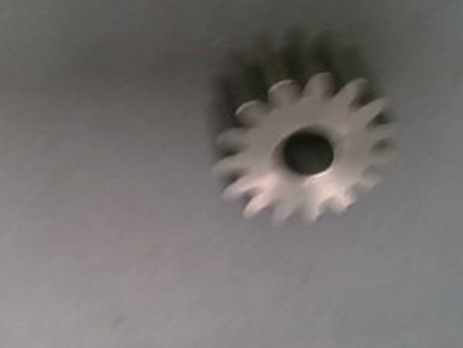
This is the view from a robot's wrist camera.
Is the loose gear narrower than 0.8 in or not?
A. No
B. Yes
A. No
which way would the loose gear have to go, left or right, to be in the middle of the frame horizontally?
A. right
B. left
B. left
